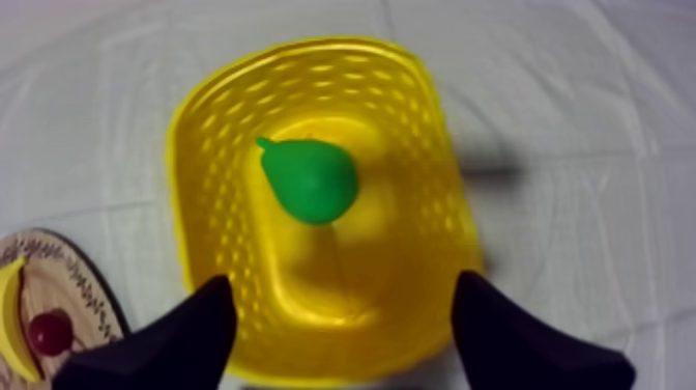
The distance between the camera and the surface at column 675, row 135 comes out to 32.3cm.
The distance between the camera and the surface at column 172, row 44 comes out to 37.0cm.
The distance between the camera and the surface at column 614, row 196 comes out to 32.2cm.
